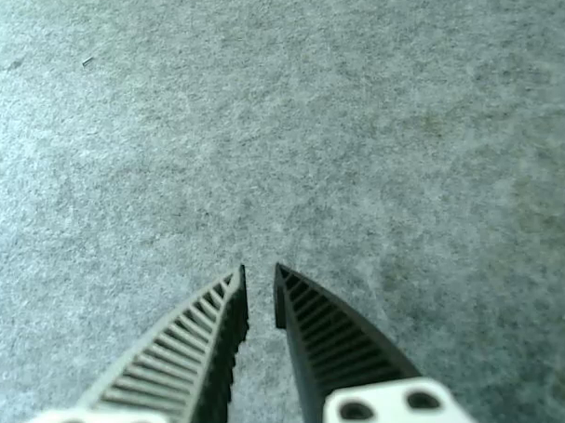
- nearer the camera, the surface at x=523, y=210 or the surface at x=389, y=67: surface at x=523, y=210
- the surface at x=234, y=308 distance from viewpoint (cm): 10.9
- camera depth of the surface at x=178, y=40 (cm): 25.4
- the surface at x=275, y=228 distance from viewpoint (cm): 18.4
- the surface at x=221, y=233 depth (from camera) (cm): 19.0
